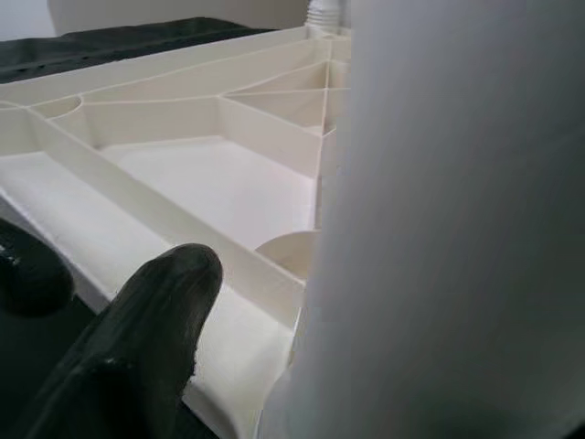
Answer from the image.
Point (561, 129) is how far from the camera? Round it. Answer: 7 centimeters
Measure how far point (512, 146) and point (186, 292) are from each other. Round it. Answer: 7 centimeters
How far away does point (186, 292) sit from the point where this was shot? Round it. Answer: 7 centimeters
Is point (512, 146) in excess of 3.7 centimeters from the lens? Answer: yes
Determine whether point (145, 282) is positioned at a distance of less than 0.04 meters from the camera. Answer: no
